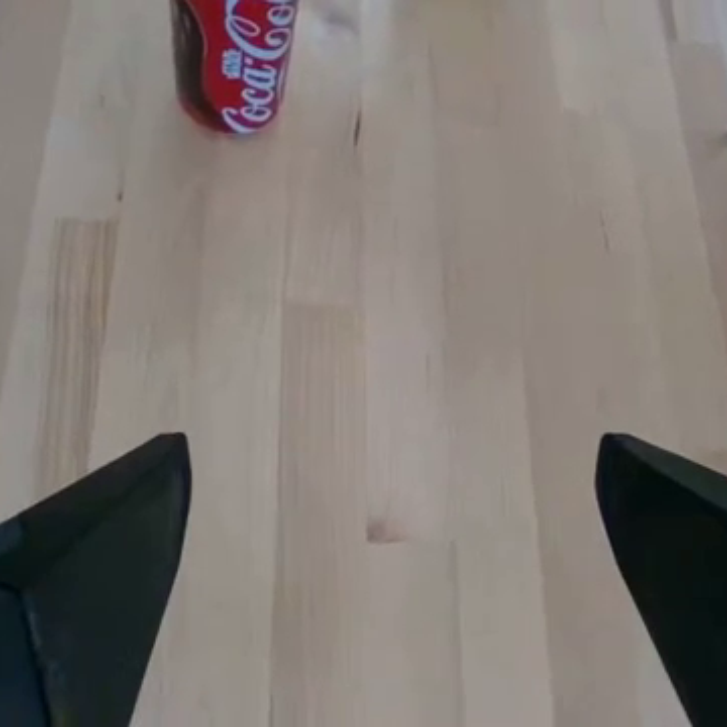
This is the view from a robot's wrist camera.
camera to the red cola can at [231, 33] distance pls
(Unit: cm) about 31.6 cm
what's the side-to-side gap from the fingers to the red cola can at [231, 33]
(Unit: cm) left by 6.2 cm
Give the vertical distance between the gripper's pointing direction and the red cola can at [231, 33] in the hand-mounted camera view. (Unit: cm) up by 9.4 cm
